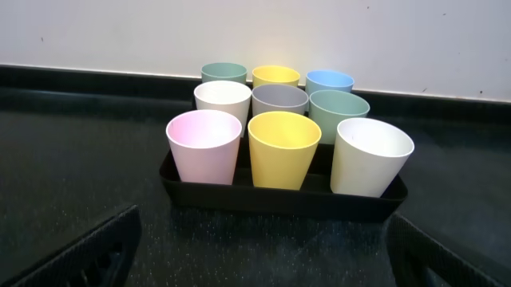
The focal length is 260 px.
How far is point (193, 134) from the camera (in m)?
0.282
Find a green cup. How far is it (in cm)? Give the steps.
Pixel: (211, 71)
Edge pixels: (201, 72), (246, 73)
Size in pixels = sqrt((246 - 201)^2 + (73 - 72)^2) = 45 px
True size ≈ 7.4 cm
Distance = focal length * true size / size in pixels = 260 * 7.4 / 45 = 42.8 cm
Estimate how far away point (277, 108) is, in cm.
32.1
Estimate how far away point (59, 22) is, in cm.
44.9
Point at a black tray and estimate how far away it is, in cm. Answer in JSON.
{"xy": [314, 202], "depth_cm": 27.4}
